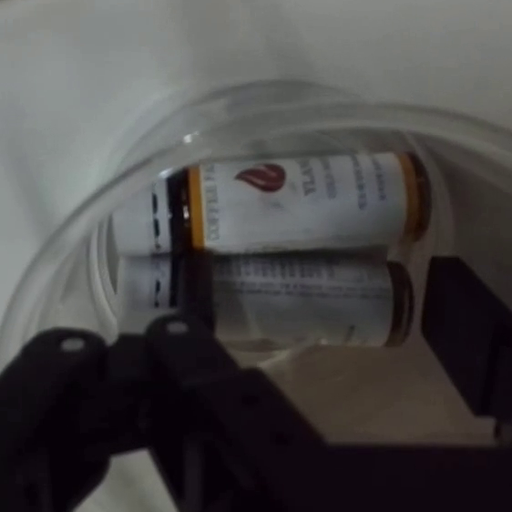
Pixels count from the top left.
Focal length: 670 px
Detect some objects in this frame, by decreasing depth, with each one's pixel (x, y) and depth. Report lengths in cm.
- small labeled bottle: [292, 300]; 16.8 cm
- small labeled bottle: [377, 199]; 16.1 cm

